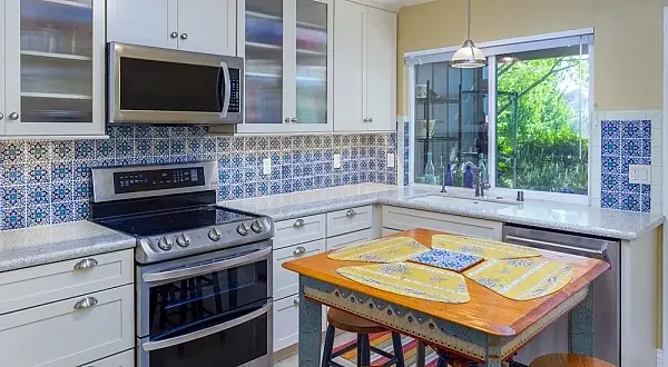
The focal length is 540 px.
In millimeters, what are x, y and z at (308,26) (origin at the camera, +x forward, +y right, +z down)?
(3598, -167, -1048)

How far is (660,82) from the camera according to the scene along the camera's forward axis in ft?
9.87

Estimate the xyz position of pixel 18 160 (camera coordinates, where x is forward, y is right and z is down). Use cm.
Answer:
(266, -155, -11)

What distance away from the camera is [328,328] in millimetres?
2557

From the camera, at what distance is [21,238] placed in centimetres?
246

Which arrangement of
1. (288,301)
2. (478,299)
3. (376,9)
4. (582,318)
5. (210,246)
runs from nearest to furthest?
(478,299) < (582,318) < (210,246) < (288,301) < (376,9)

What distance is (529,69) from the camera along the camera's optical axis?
3682 mm

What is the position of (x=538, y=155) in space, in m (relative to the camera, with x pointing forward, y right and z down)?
(3.69, 1.39, -0.19)

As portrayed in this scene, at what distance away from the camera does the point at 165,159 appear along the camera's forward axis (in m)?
3.20

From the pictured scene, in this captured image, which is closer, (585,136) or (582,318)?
(582,318)

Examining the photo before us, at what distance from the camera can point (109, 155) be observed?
2.97 meters

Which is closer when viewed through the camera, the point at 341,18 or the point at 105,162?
the point at 105,162

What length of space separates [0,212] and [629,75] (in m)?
3.45

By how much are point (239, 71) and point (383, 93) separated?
145 cm

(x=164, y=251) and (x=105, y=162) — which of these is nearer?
(x=164, y=251)

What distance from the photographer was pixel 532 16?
352 cm

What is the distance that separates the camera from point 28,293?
84.5 inches

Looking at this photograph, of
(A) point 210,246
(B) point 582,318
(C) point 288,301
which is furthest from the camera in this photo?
(C) point 288,301

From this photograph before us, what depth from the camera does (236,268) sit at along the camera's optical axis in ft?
9.20

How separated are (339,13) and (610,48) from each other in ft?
5.73

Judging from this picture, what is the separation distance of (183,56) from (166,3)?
0.92 ft

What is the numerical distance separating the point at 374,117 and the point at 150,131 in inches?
67.5

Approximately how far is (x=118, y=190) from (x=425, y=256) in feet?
5.68
